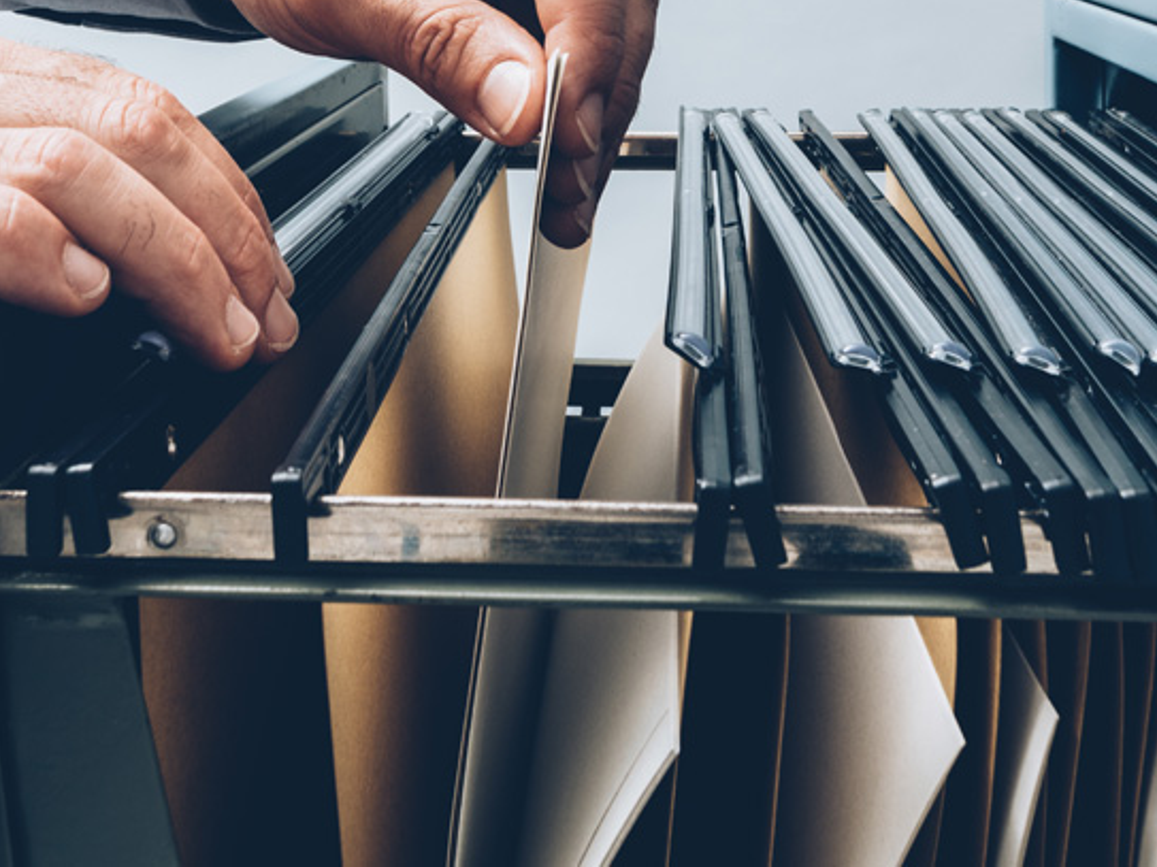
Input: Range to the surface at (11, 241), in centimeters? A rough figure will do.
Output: 44 centimetres.
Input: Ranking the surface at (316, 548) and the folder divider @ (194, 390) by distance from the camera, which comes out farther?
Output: The folder divider @ (194, 390).
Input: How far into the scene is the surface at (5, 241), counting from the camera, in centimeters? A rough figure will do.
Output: 44 centimetres.
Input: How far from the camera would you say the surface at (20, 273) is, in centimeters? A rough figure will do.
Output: 45 centimetres.
